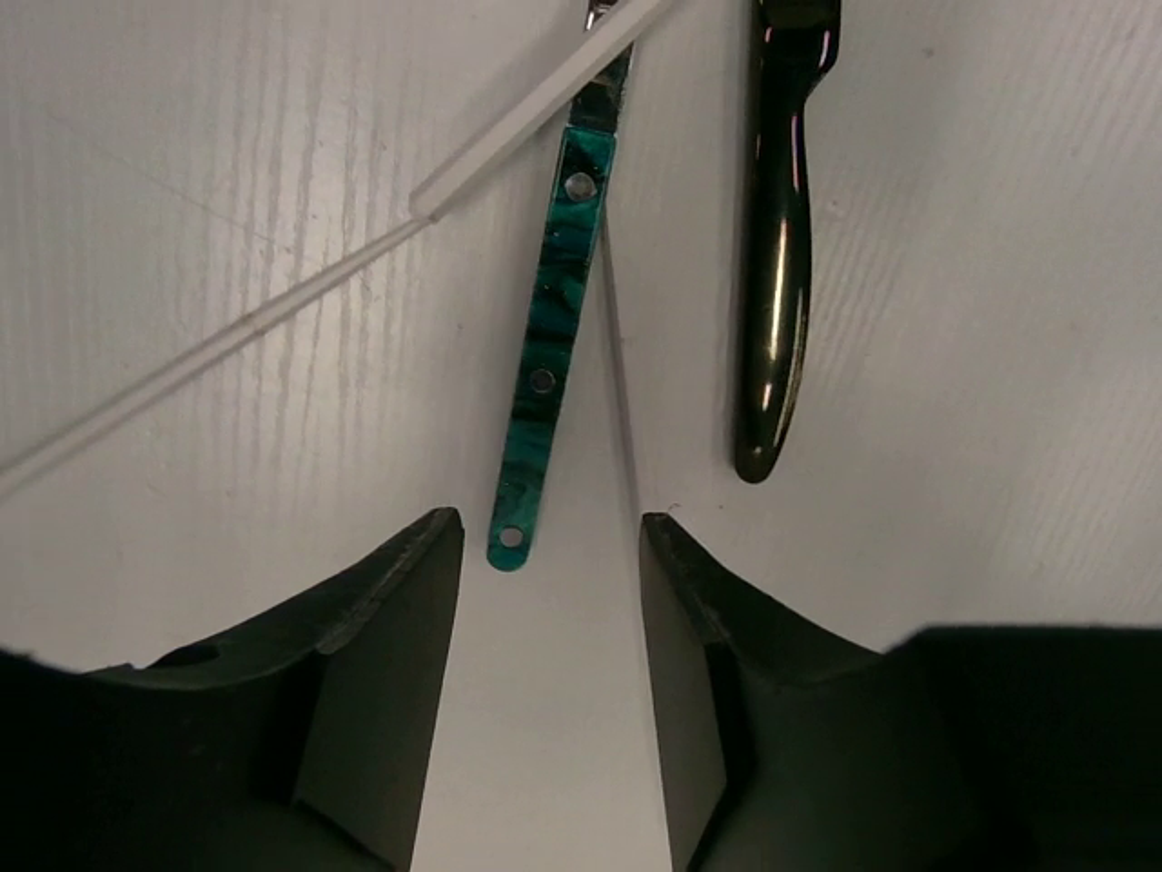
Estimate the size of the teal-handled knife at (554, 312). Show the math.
Physical size ~ 12.6 cm
Edge pixels: (503, 570), (603, 71)
Size in pixels = sqrt((603 - 503)**2 + (570 - 71)**2) = 509 px
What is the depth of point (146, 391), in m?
0.180
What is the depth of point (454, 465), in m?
0.193
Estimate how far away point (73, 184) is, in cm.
16.0
